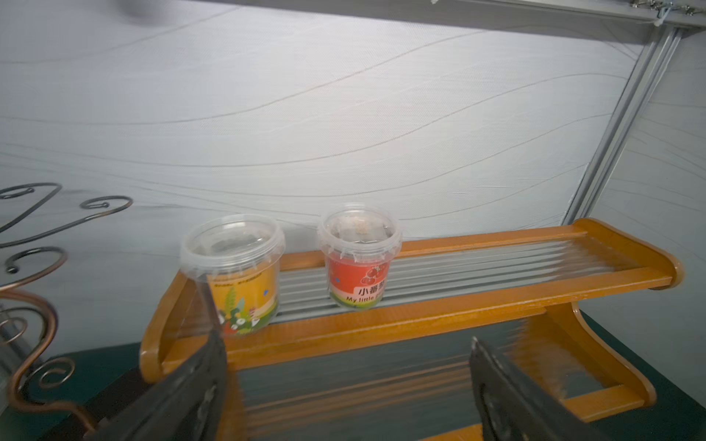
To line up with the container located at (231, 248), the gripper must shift left.
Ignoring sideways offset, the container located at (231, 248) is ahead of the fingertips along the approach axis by 0.079 m.
